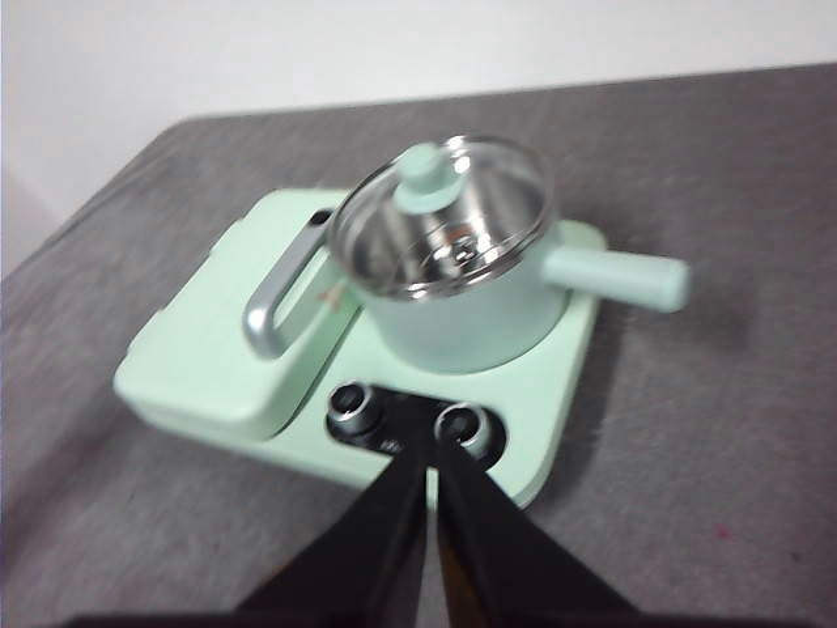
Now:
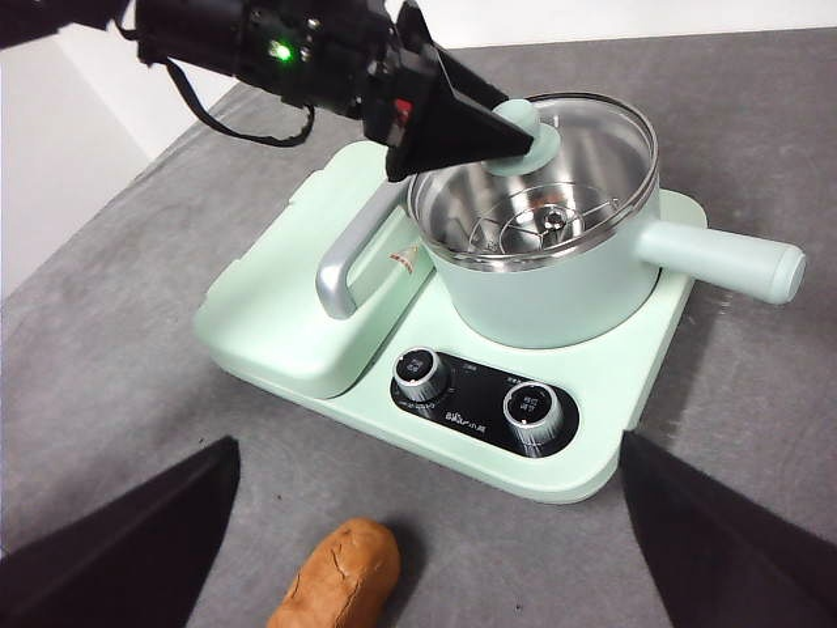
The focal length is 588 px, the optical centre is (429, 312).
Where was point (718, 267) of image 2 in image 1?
[615, 283]
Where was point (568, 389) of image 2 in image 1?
[494, 407]
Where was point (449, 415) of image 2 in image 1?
[384, 444]
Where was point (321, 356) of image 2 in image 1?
[252, 398]
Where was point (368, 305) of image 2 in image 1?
[297, 344]
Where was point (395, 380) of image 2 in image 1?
[329, 415]
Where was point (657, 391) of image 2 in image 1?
[576, 404]
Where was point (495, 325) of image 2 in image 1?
[422, 353]
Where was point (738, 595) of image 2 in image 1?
on the gripper
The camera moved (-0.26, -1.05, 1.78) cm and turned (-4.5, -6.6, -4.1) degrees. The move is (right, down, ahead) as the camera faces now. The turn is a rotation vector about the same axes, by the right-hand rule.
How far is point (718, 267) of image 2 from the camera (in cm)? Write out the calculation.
Same point in image 1: (615, 283)
Lens distortion: small
Without the rotation = (615, 283) rotated by (4.5, 6.6, 4.1) degrees = (698, 251)
Parallax in x = 698 − 718 = -20 px
Pixels from centre = 698 − 429 = 269 px
Depth = (focal length × move right − pixels from centre × move ahead) / parallax = (588 × (-0.26) − 269 × 1.78) / (-20) = (-152.88 − 478.82) / (-20) = -631.7 / (-20) = 31.6 cm
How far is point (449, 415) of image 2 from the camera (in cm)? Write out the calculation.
Same point in image 1: (384, 444)
Lens distortion: small
Without the rotation = (384, 444) rotated by (4.5, 6.6, 4.1) degrees = (444, 395)
Parallax in y = 395 − 415 = -20 px
Pixels from centre = 395 − 312 = 83 px
Depth = (focal length × move down − pixels from centre × move ahead) / parallax = (588 × (-1.05) − 83 × 1.78) / (-20) = (-617.4 − 147.74) / (-20) = -765.14 / (-20) = 38.3 cm
